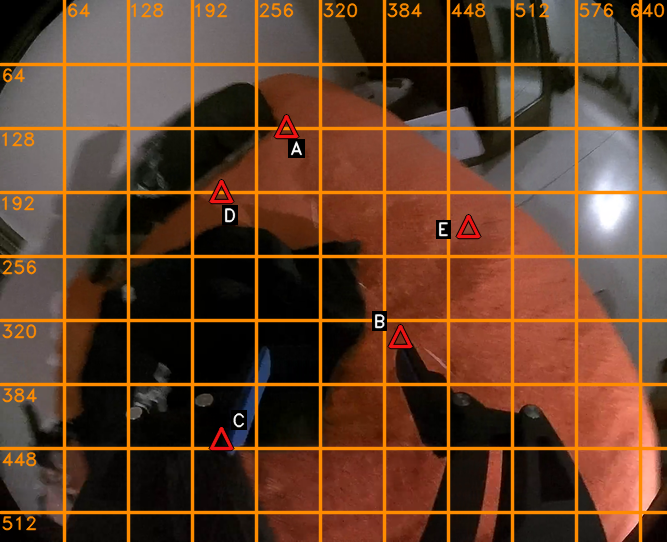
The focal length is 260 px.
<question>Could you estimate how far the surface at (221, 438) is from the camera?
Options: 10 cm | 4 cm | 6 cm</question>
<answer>6 cm</answer>
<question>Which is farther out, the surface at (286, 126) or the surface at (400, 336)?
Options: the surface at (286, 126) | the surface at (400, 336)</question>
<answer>the surface at (286, 126)</answer>
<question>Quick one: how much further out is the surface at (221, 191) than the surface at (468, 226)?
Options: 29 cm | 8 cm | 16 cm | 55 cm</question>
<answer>16 cm</answer>
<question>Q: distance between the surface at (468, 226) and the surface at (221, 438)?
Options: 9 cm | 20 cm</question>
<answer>20 cm</answer>
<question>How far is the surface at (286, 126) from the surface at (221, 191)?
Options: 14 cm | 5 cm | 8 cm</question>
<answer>14 cm</answer>
